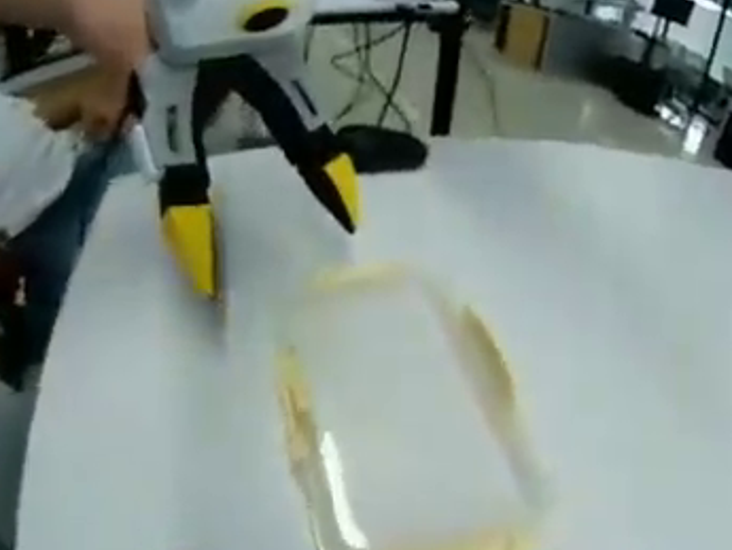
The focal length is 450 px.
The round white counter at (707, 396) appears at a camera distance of 23.5 cm.
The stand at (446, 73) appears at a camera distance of 68.3 cm.
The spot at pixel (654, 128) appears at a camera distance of 325.2 cm.
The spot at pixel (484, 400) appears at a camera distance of 22.9 cm.
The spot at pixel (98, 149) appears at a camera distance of 64.8 cm.
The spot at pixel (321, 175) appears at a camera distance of 27.4 cm.
